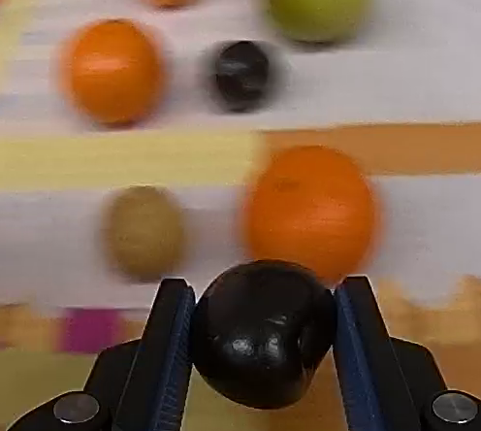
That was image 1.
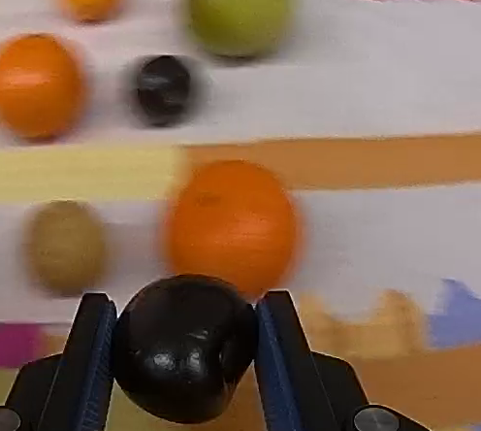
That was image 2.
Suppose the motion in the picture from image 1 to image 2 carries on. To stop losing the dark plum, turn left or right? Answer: Left
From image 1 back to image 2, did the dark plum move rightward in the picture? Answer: No
